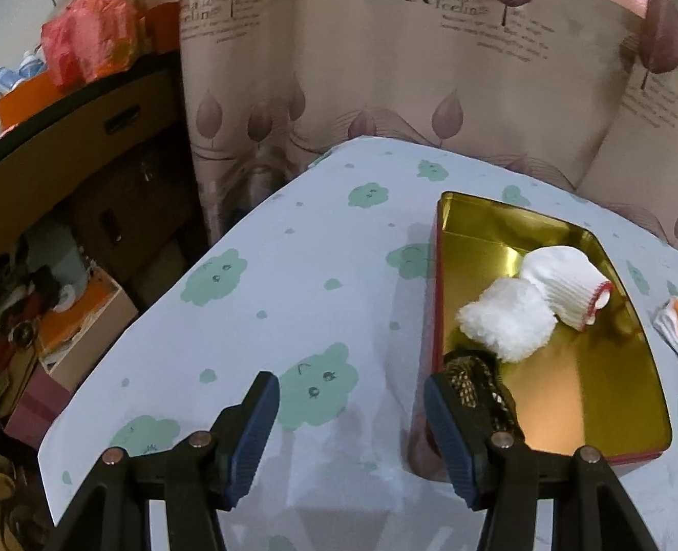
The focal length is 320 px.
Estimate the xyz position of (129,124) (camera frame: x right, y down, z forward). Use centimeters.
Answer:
(-43.2, -31.7, 48.9)

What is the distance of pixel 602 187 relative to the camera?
37.2 cm

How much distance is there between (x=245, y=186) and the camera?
675 mm

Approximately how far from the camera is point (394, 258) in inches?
10.76

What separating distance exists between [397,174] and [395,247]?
0.165 meters

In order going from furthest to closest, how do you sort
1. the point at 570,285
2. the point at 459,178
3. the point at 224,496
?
the point at 459,178 > the point at 570,285 > the point at 224,496

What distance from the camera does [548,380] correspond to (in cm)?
18.3

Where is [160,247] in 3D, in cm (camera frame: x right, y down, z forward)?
(-47.2, -7.8, 73.3)

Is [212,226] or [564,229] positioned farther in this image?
[212,226]

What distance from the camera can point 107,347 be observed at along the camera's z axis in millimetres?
578

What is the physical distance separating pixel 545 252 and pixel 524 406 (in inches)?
5.75

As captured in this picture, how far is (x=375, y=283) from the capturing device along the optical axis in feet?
0.819

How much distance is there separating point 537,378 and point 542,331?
0.046 metres

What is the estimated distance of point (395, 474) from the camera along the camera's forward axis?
144 millimetres

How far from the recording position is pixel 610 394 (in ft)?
0.541

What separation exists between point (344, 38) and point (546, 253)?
0.434 meters

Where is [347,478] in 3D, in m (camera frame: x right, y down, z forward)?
(0.004, 0.108, 0.143)

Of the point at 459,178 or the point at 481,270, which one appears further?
the point at 459,178

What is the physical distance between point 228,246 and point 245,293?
0.211ft

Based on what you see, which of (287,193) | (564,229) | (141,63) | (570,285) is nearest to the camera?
(570,285)

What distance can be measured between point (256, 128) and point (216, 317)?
518mm

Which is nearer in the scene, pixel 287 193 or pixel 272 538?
pixel 272 538

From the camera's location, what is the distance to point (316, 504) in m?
0.131
